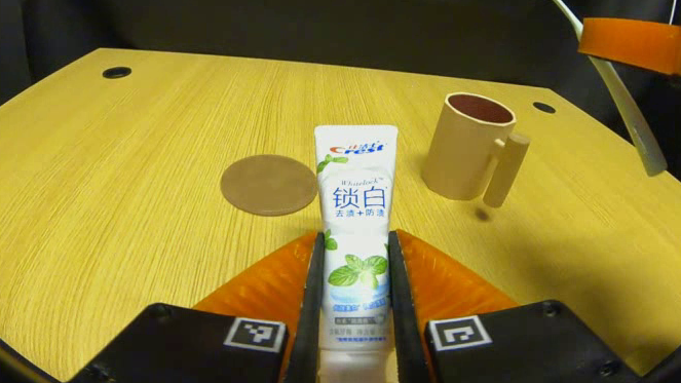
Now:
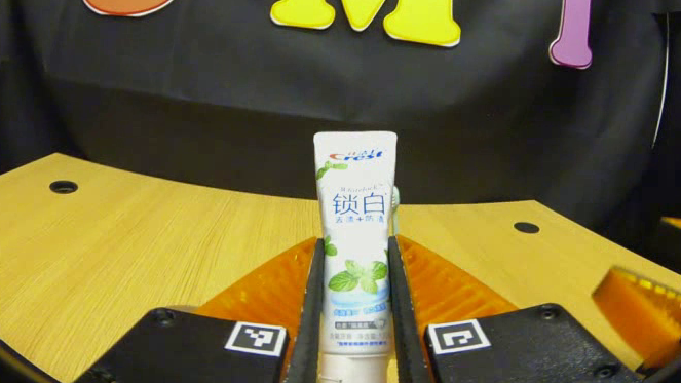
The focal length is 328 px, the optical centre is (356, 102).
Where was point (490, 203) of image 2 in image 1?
[513, 85]
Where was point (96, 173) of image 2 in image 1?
[145, 57]
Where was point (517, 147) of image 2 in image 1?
[536, 35]
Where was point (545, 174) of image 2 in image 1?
[560, 64]
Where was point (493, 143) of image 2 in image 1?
[515, 28]
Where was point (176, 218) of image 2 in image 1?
[235, 82]
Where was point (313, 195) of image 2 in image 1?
[356, 64]
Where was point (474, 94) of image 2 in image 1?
out of view
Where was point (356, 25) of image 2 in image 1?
out of view
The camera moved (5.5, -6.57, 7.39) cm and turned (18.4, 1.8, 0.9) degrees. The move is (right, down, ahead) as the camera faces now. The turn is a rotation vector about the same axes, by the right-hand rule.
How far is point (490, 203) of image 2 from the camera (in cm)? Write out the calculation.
Match in image 1: (513, 85)
Lens distortion: too large to triangulate
Depth by eye ≈ 59.8 cm
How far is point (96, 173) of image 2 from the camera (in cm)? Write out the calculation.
Match in image 1: (145, 57)
Lens distortion: too large to triangulate
Depth by eye ≈ 43.9 cm
